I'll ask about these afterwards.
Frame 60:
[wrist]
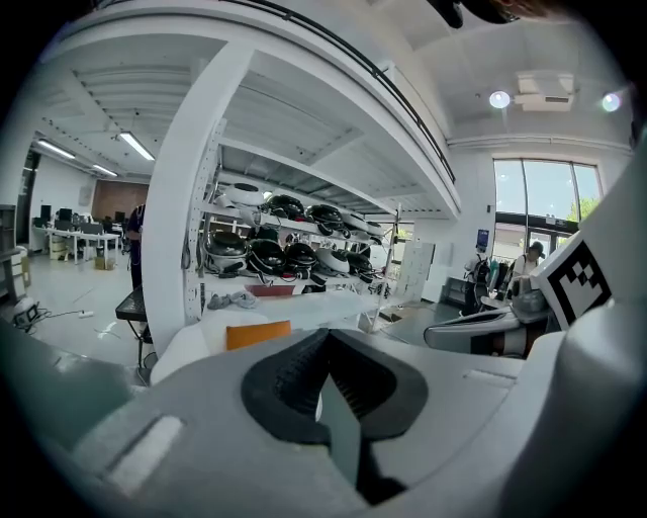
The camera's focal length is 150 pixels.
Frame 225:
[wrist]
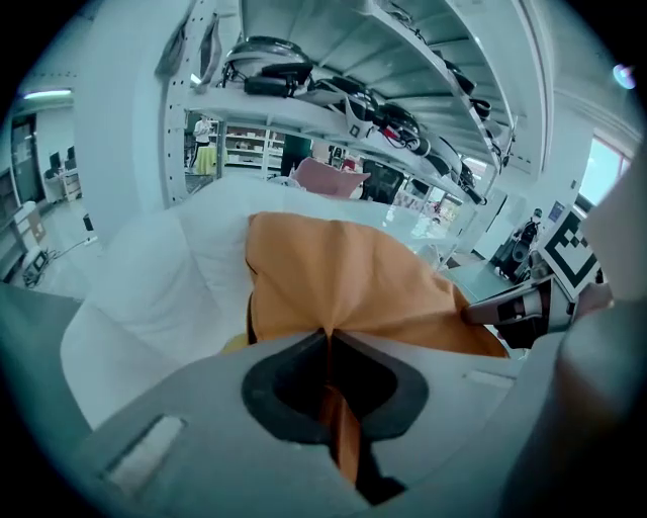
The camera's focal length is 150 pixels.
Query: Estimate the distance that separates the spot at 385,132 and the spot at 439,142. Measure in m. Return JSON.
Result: {"answer_m": 0.53}
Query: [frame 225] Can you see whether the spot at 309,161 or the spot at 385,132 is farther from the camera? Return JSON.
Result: {"answer": "spot at 309,161"}
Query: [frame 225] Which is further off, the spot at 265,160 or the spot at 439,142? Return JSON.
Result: {"answer": "spot at 265,160"}
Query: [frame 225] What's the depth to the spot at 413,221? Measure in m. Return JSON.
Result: {"answer_m": 1.22}
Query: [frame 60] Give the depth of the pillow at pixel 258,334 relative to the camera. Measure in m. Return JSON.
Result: {"answer_m": 0.79}
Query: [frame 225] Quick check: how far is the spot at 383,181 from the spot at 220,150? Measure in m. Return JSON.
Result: {"answer_m": 1.37}
